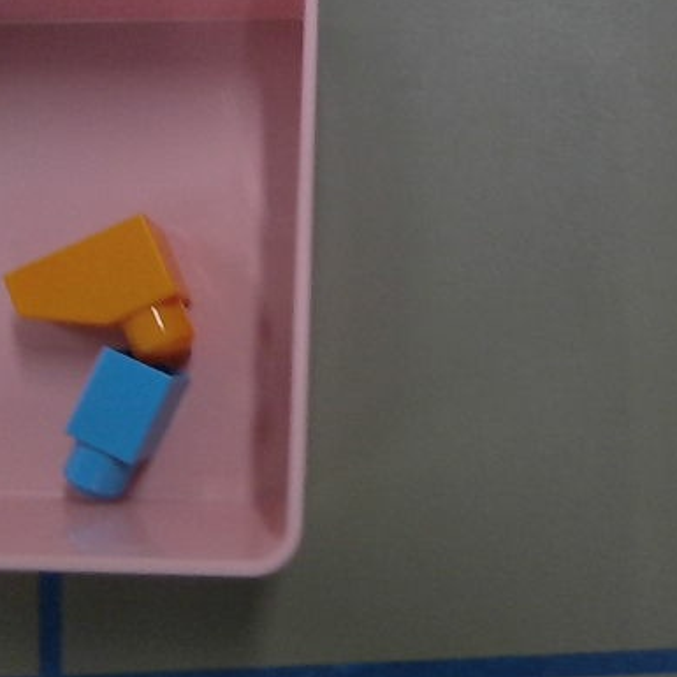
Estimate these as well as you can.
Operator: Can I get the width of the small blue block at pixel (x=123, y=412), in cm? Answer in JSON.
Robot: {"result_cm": 3.5}
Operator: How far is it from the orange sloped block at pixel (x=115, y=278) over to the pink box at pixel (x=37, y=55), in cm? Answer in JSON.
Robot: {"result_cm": 12.9}
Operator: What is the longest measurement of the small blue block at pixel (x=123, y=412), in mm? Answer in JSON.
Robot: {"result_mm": 56}
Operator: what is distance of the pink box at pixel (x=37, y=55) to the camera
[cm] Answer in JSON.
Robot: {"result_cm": 38.7}
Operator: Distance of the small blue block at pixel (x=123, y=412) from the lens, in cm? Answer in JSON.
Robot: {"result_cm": 32.5}
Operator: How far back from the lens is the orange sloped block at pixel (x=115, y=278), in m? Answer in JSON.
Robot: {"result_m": 0.334}
